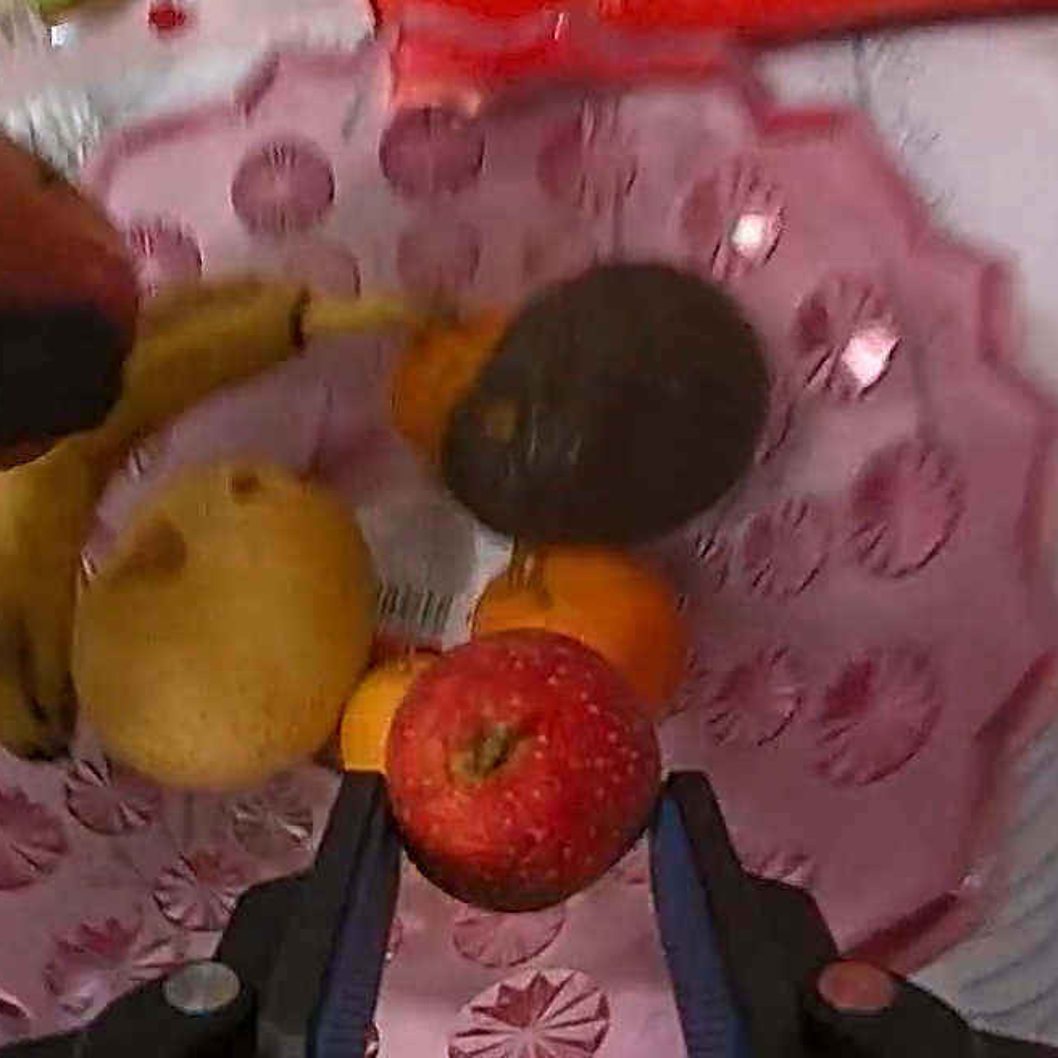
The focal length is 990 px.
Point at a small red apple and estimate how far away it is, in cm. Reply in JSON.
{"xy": [523, 760], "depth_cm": 10.5}
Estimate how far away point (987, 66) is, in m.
0.297
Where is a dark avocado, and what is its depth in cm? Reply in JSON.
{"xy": [613, 418], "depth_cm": 17.2}
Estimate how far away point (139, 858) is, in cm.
19.8
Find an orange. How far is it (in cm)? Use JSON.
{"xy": [603, 600], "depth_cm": 19.2}
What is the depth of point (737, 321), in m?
0.190
